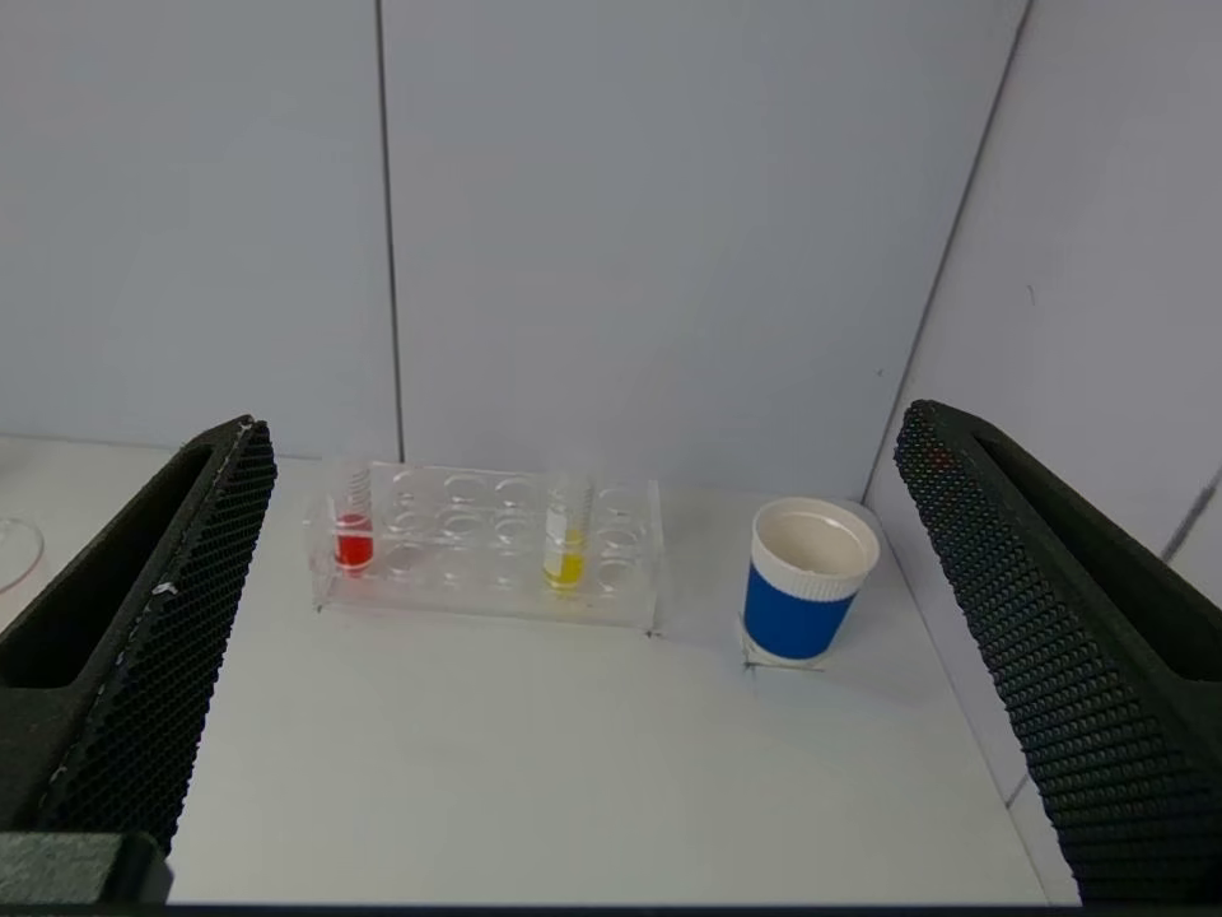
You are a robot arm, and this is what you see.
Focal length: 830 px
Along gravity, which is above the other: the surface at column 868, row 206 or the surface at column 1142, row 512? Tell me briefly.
The surface at column 868, row 206 is higher.
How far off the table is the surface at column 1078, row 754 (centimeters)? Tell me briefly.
Its height is 34.8 centimetres.
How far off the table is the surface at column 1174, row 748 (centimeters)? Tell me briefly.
Its height is 36.0 centimetres.
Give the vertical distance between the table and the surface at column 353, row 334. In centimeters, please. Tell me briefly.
It's 12.1 centimetres up.
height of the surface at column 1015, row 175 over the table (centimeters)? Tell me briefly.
It's 28.5 centimetres up.
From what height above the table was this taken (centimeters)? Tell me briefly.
It's 41.8 centimetres up.
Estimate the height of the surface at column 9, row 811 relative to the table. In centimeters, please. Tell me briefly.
It's 35.7 centimetres up.
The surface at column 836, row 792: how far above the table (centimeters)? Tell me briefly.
It's 0.0 centimetres up.
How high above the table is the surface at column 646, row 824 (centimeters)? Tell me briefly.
It's 0.0 centimetres up.
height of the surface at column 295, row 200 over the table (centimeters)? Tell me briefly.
It's 22.6 centimetres up.
